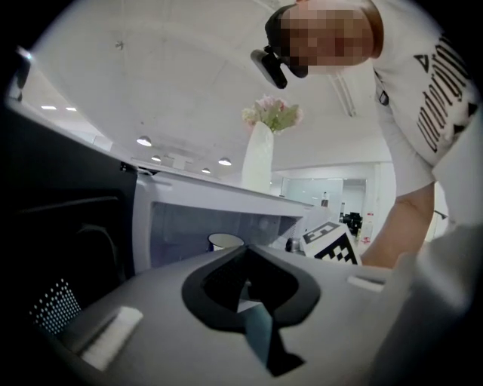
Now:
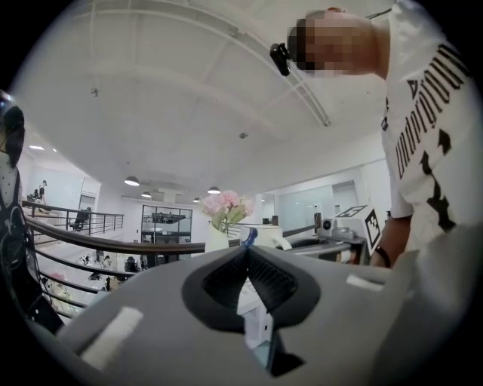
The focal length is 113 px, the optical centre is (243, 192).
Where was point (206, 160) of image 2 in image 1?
[222, 129]
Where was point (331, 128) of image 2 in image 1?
[355, 119]
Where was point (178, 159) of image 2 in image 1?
[193, 125]
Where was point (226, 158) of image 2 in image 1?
[242, 131]
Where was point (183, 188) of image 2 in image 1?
[193, 157]
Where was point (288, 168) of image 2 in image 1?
[305, 150]
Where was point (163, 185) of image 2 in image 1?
[174, 151]
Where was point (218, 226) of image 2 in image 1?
[268, 122]
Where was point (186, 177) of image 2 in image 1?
[198, 145]
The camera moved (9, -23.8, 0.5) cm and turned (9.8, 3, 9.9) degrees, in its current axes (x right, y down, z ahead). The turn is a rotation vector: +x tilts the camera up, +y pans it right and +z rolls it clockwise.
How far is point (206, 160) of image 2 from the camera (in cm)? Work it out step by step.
Same point in image 1: (222, 129)
Lens distortion: too large to triangulate
Depth by eye ≈ 451.1 cm
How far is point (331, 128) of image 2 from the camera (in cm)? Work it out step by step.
Same point in image 1: (355, 119)
Lens distortion: too large to triangulate
Depth by eye ≈ 219.3 cm
